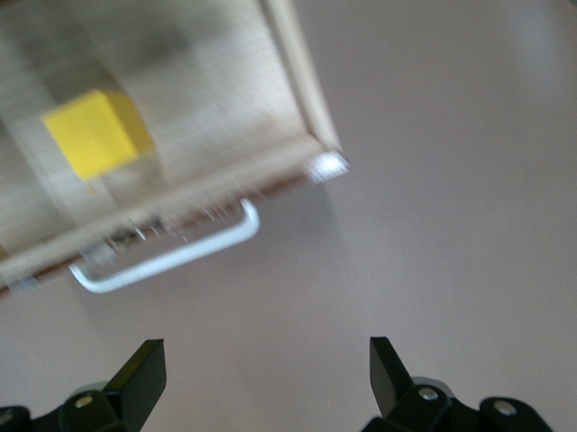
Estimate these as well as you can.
**Question:** In this wrist-cam shot, is the white handle @ (239, 233) right of the fingers?
**Answer:** No.

**Question:** How close are the fingertips to the drawer @ (217, 76), distance-wise (inches)? Roughly is fine. Digits only.
**Answer:** 9

**Question:** If I'm the end effector, what's the offset to the yellow block @ (99, 130) from my fingertips (inches)? Roughly is fine. Digits only. Count left and down and forward as positive.
**Answer:** 5, -4, 4

